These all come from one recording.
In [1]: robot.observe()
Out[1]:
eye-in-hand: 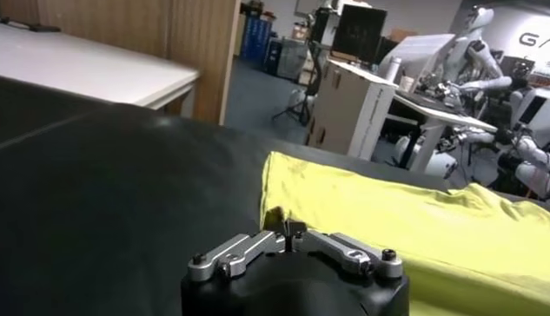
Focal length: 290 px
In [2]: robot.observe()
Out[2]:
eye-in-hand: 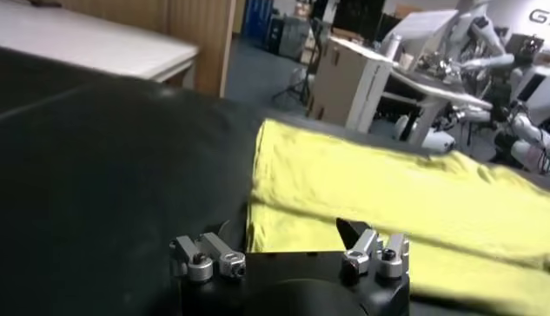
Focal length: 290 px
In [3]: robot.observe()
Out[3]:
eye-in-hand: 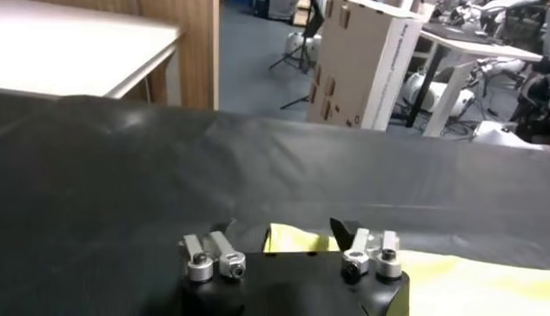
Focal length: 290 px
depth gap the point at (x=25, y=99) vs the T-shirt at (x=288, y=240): 11.6 cm
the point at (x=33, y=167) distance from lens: 25.9 cm
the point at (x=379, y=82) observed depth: 100.3 cm
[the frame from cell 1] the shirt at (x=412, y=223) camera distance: 38.1 cm
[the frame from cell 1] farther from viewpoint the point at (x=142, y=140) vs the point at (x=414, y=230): the point at (x=142, y=140)
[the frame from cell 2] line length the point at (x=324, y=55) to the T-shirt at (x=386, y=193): 145.1 cm
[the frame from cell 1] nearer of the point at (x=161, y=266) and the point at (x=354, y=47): the point at (x=161, y=266)
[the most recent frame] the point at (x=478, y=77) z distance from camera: 180.9 cm
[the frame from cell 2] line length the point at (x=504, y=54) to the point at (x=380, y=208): 278.3 cm
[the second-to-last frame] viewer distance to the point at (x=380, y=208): 36.0 cm
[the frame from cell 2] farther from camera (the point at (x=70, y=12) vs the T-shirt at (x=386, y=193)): the point at (x=70, y=12)
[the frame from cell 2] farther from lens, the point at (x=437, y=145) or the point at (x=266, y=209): the point at (x=437, y=145)
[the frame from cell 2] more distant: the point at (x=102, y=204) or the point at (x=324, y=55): the point at (x=324, y=55)
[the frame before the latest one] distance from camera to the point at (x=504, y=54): 232.3 cm
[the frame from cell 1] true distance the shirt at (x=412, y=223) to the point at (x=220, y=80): 81.7 cm
